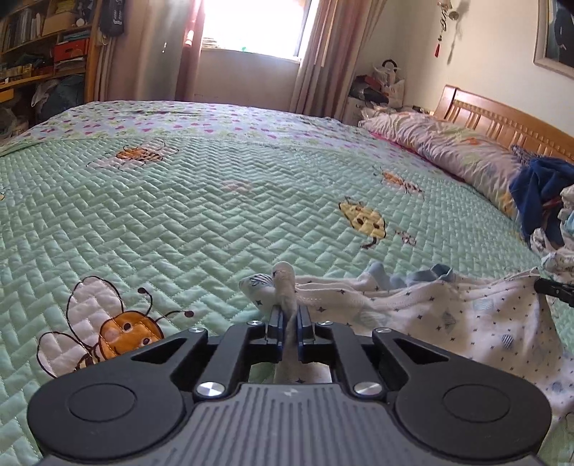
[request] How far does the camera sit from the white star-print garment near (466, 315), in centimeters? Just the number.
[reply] 20.6
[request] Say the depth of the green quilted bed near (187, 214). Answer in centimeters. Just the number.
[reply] 28.6
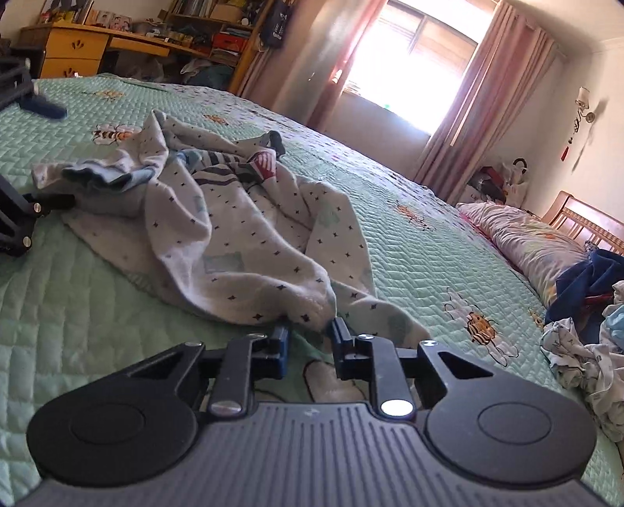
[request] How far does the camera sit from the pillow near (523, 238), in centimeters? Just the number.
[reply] 88.9
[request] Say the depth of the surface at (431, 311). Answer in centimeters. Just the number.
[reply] 31.0
